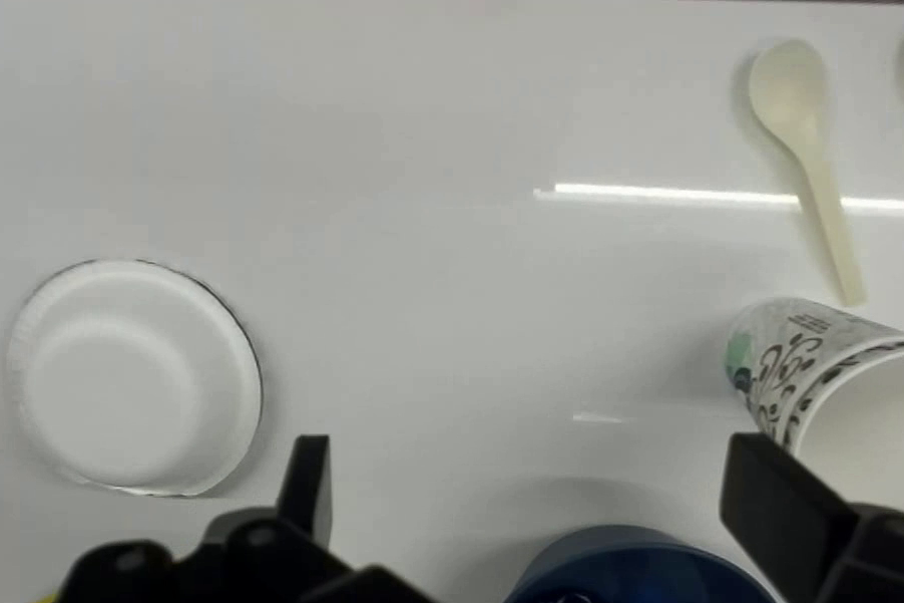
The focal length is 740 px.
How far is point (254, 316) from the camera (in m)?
0.425
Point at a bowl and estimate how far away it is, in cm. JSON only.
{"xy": [639, 600], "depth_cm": 46.0}
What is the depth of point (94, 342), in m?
0.432
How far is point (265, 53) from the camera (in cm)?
37.3
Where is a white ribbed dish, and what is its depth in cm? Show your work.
Location: (133, 375)
Endpoints: (6, 352), (263, 403)
Size in pixels = sqrt((263 - 6)^2 + (403 - 352)^2) = 262 px
Physical size: about 15.9 cm
Distance from the camera = focal length * physical size / size in pixels = 740 * 15.9 / 262 = 44.9 cm
